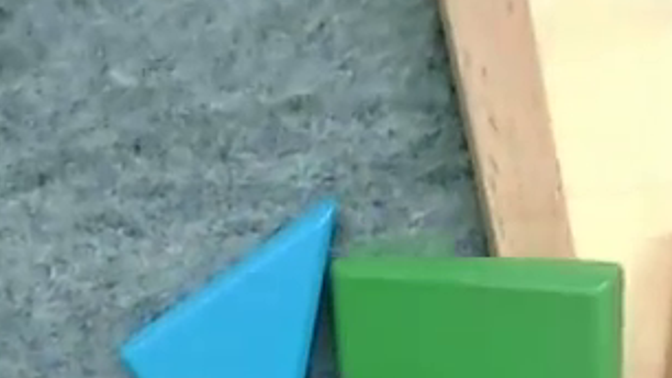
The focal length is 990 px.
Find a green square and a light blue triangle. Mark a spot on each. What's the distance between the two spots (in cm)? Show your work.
Green square: pixel (477, 374), depth ≈ 12.2 cm
Light blue triangle: pixel (238, 350), depth ≈ 12.9 cm
Gap in the image plane ≈ 3.0 cm
Depth gap = 12.9 - 12.2 = 0.7 cm
Total distance = √(gap in the image plane² + depth gap²) = √(3.0² + 0.7²) = 3.1 cm
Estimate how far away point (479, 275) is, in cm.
11.9
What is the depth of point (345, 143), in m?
0.130
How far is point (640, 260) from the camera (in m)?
0.129
